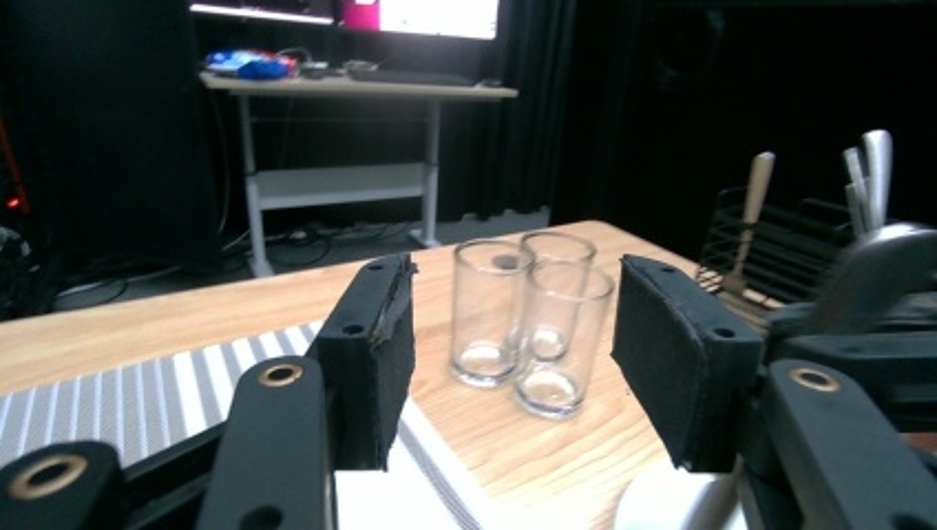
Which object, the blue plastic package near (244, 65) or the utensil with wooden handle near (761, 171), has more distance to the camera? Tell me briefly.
The blue plastic package is further.

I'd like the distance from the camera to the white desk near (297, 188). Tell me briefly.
185.9 cm from the camera.

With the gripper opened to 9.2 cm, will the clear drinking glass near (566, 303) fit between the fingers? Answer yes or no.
Yes.

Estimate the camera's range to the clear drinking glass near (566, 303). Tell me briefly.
The depth is 32.3 cm.

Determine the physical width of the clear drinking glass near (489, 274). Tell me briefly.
My estimate is 4.9 cm.

